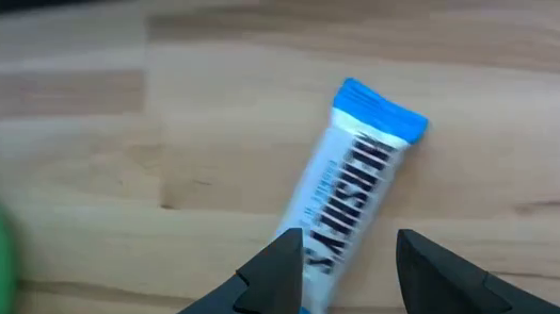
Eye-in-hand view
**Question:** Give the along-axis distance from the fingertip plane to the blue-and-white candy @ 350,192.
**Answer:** 1.9 cm

